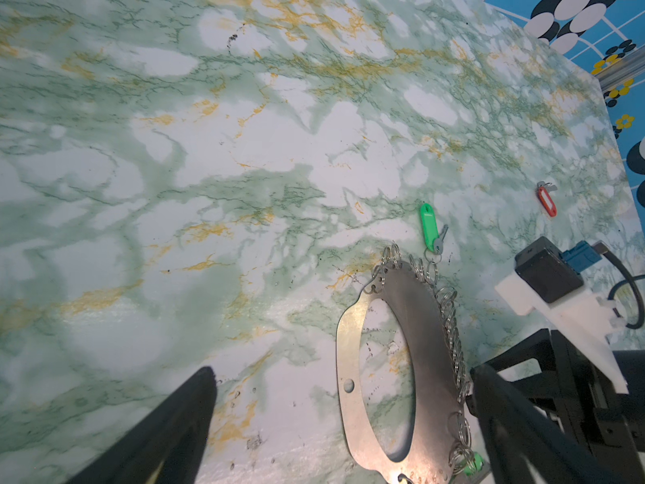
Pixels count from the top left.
Q: If the red tag located at (x=542, y=194) and the green tag located at (x=427, y=212) swapped places, on which side of the red tag located at (x=542, y=194) would the green tag located at (x=427, y=212) then be in the image, right or left? Return JSON.
A: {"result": "right"}
Q: Which of the gripper's sides, left or right, faces away from the green tag located at (x=427, y=212) from the wrist camera's view? Return JSON.
A: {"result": "left"}
Q: To nudge the red tag located at (x=542, y=194) with the gripper, which way should the gripper head, right or left, from the camera's view? Return JSON.
A: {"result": "right"}
